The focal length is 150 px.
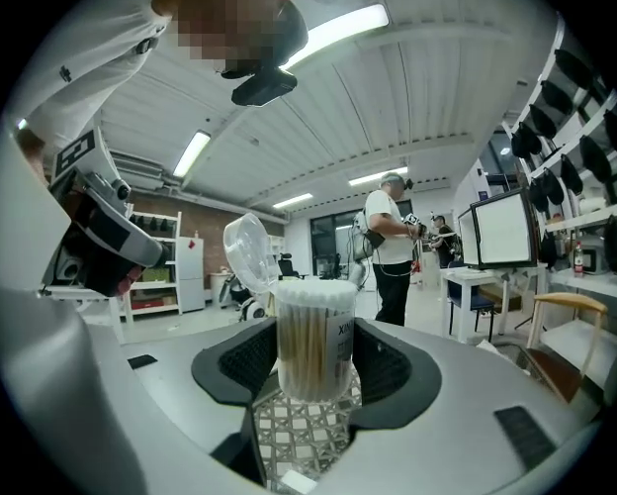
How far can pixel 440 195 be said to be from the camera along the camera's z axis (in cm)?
309.7

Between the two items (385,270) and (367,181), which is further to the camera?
(367,181)

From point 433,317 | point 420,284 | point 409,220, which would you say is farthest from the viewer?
point 420,284

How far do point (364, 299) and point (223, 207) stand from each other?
4148mm

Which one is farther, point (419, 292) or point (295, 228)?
point (295, 228)

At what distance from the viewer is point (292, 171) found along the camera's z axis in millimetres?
3027

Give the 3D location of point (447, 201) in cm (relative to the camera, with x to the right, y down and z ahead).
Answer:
(368.6, -123.2, 298.9)

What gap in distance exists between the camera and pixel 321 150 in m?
2.418

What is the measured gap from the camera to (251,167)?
274.4 centimetres

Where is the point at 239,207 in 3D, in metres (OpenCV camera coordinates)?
(-1.928, -1.120, 3.919)

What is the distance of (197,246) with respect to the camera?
2750mm

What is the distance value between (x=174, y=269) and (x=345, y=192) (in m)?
4.603

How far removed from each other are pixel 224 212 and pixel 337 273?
3700mm

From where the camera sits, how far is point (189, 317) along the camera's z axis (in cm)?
219.2

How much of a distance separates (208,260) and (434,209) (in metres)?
6.100

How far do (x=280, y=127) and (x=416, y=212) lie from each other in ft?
12.648

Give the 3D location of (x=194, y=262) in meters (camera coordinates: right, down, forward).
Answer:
(-2.359, 0.316, 2.666)

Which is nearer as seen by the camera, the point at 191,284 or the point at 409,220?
the point at 409,220

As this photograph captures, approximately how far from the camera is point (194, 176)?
2623 millimetres

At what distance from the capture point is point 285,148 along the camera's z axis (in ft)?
7.630

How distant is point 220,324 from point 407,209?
516.8 cm

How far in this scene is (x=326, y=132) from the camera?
198.1 centimetres

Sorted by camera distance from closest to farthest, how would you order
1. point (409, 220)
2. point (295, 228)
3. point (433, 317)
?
1. point (409, 220)
2. point (433, 317)
3. point (295, 228)
